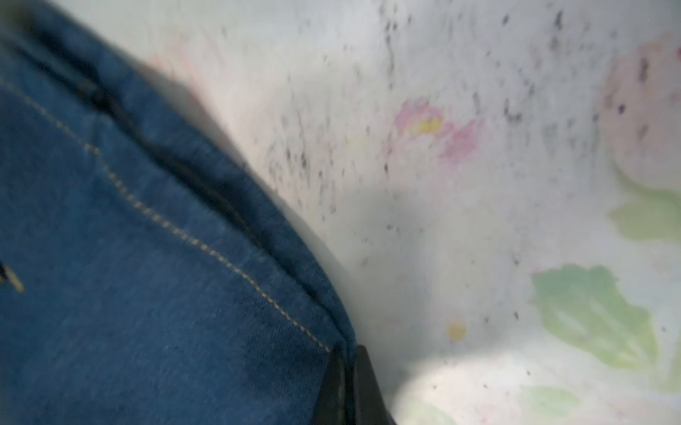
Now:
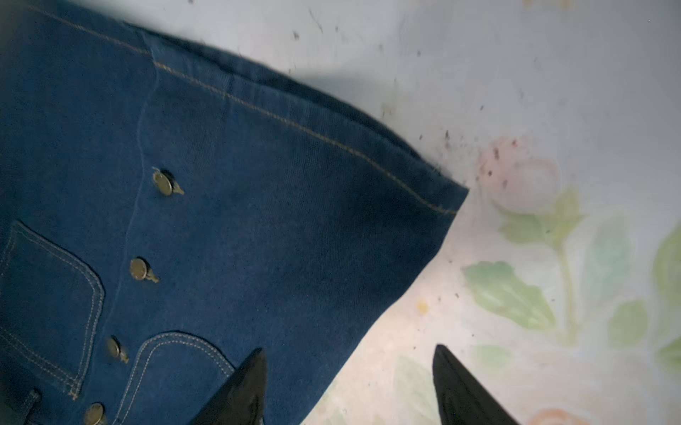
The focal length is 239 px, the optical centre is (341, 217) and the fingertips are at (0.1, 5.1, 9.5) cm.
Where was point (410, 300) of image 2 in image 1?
[439, 321]
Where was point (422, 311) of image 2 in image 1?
[455, 336]
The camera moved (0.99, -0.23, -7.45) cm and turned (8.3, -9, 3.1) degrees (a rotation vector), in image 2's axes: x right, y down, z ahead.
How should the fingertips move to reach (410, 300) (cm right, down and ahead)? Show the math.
Same point in image 1: (439, 321)
Lens distortion: small
With the camera's turn undone = (439, 321) rotated by (-8.3, 9, -3.1) degrees = (505, 370)
Shift in x = 505 - 410 = 95 px
Pixels from centre = 505 - 341 = 164 px
Depth = (focal length * move right - pixels from centre * move ahead) / shift = (239 * 0.99 - 164 * (-7.45)) / 95 = (236.61 - (-1221.8)) / 95 = 1458.41 / 95 = 15.4 cm
Right of the camera ~ 4.4 cm
Down from the camera ~ 5.0 cm
From the fingertips = (right, down, depth) - fingertips = (4.4, 5.0, 15.4) - (0.1, 5.1, 9.5) = (4.3, -0.1, 5.9) cm
Would the fingertips close on that exact spot? no
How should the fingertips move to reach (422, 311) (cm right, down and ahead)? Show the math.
Same point in image 1: (455, 336)
Lens distortion: small
With the camera's turn undone = (455, 336) rotated by (-8.3, 9, -3.1) degrees = (528, 390)
Shift in x = 528 - 422 = 106 px
Pixels from centre = 528 - 341 = 187 px
Depth = (focal length * move right - pixels from centre * move ahead) / shift = (239 * 0.99 - 187 * (-7.45)) / 106 = (236.61 - (-1393.15)) / 106 = 1629.76 / 106 = 15.4 cm
Right of the camera ~ 5.2 cm
Down from the camera ~ 5.6 cm
From the fingertips = (right, down, depth) - fingertips = (5.2, 5.6, 15.4) - (0.1, 5.1, 9.5) = (5.1, 0.5, 5.9) cm
Would the fingertips close on that exact spot? no
